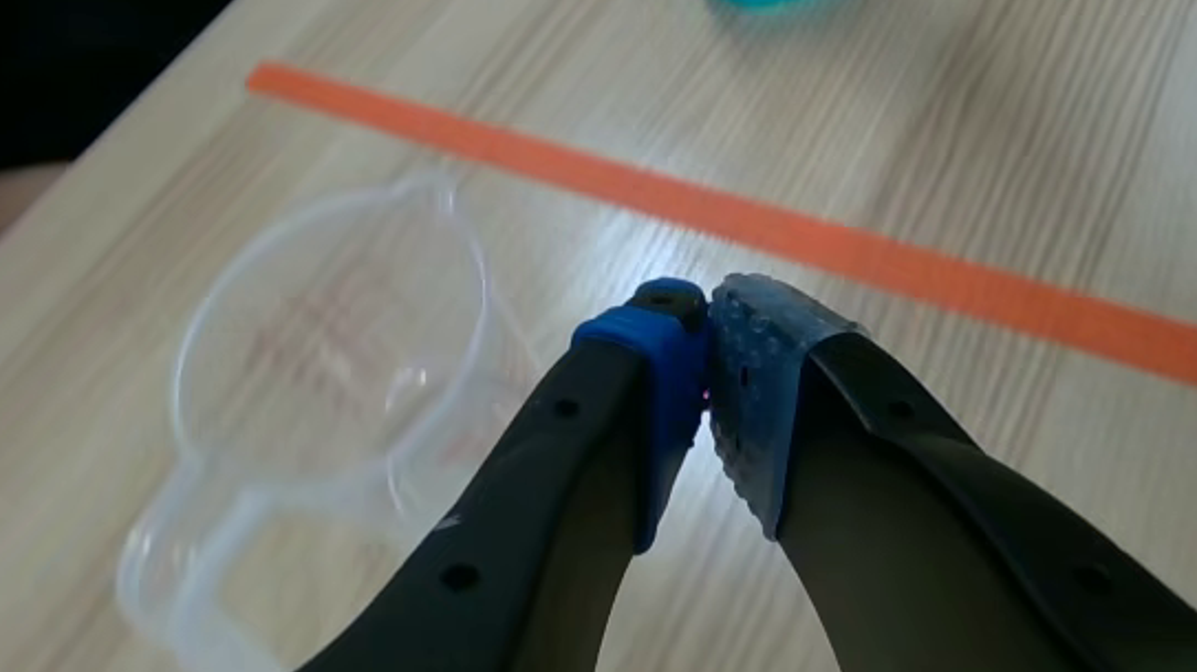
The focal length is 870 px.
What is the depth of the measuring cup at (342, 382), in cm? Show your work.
Actual size: about 18.1 cm
Opposite edges: (121, 607), (478, 245)
Size in pixels = sqrt((478 - 121)^2 + (607 - 245)^2) = 508 px
Depth = focal length * actual size / size in pixels = 870 * 18.1 / 508 = 31.0 cm
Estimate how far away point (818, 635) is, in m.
0.238
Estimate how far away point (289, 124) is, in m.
0.426
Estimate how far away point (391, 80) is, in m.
0.423
